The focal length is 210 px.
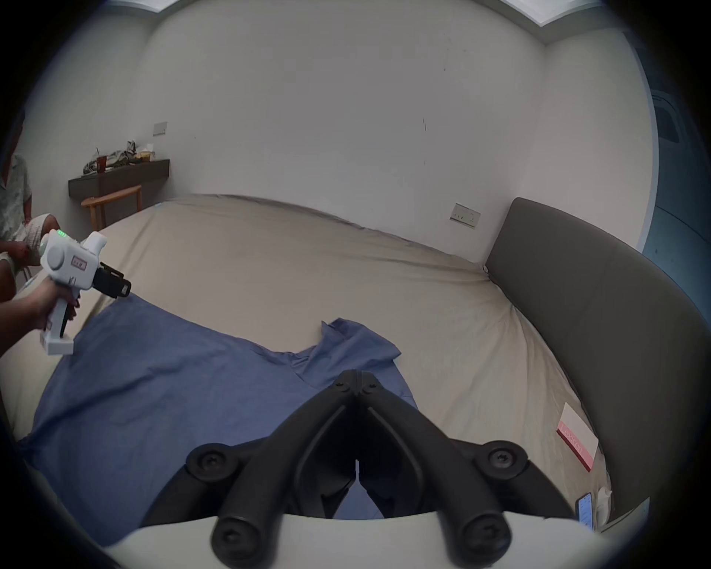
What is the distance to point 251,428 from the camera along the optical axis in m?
0.221

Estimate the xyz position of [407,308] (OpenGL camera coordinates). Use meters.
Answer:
(0.146, -0.063, -0.569)

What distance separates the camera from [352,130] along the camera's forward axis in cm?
89.6

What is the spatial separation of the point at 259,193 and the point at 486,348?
4.295 feet

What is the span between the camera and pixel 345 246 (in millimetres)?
829

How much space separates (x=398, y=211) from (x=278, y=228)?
0.652 metres

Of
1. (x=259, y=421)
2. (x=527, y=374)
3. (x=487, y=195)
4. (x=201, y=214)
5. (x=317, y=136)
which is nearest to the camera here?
(x=259, y=421)

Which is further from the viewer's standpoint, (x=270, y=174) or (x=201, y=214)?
(x=270, y=174)

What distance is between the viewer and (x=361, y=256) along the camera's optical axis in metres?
0.787

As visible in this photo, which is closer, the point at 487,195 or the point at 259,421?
the point at 259,421

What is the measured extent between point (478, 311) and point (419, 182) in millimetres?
743

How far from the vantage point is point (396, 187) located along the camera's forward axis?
104.3 centimetres

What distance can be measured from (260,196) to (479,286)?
4.197 feet

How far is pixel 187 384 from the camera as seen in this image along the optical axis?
0.762 feet

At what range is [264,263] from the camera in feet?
1.880

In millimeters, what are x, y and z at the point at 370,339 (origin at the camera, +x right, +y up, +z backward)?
(30, -107, -407)

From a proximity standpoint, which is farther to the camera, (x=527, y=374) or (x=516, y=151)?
(x=516, y=151)

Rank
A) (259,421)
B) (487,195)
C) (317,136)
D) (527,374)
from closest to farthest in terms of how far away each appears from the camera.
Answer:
1. (259,421)
2. (527,374)
3. (317,136)
4. (487,195)

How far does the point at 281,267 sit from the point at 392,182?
2.581ft

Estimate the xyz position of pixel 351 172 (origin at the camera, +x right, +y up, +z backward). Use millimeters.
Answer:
(-21, 594, -1016)

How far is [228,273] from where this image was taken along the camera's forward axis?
0.491 metres

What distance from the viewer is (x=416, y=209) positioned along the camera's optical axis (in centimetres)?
109.5

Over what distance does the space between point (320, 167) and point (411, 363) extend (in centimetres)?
104.0
